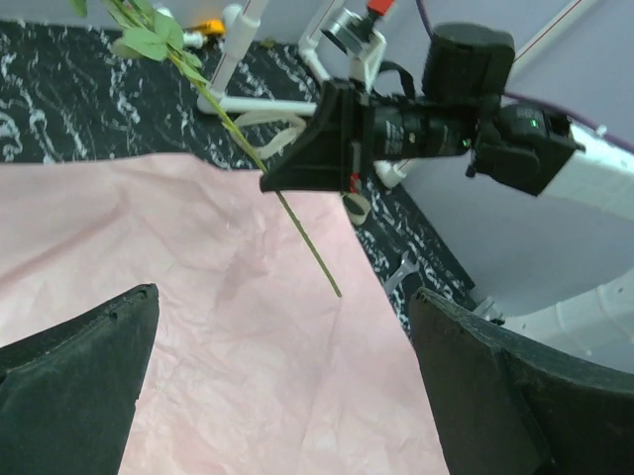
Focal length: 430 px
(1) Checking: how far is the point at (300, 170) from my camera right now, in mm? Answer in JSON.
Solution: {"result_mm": 417}
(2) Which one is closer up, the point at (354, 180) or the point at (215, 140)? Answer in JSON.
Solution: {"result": "point at (354, 180)"}
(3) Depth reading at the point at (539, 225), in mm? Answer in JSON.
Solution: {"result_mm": 825}
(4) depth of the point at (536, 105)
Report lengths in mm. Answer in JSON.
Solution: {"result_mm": 425}
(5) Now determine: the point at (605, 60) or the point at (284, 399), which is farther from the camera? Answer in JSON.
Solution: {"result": "point at (605, 60)"}
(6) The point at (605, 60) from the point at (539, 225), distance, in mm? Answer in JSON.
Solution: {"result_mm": 287}
